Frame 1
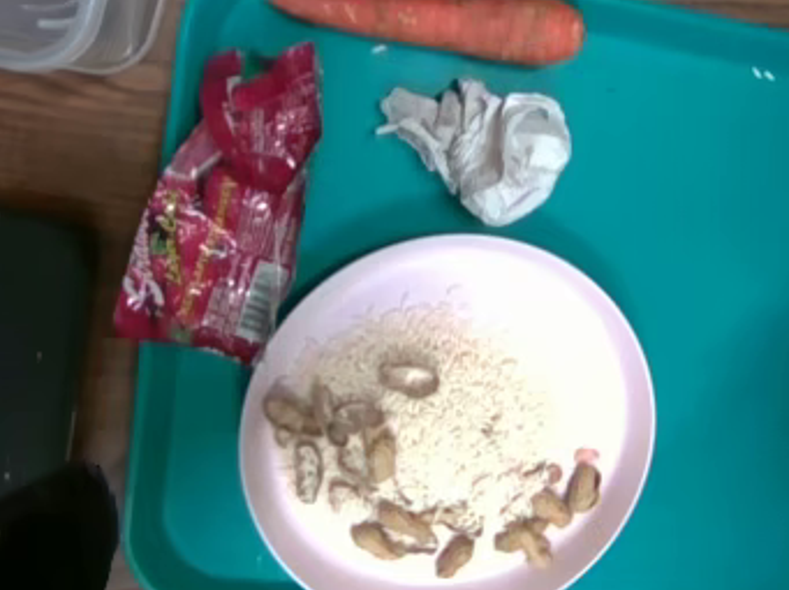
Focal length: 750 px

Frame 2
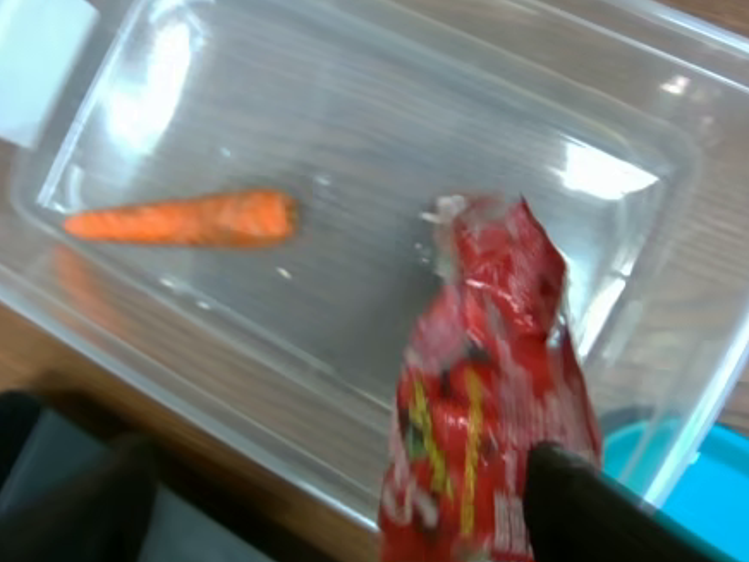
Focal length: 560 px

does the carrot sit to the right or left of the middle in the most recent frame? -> Left.
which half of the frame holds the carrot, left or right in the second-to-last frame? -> Right.
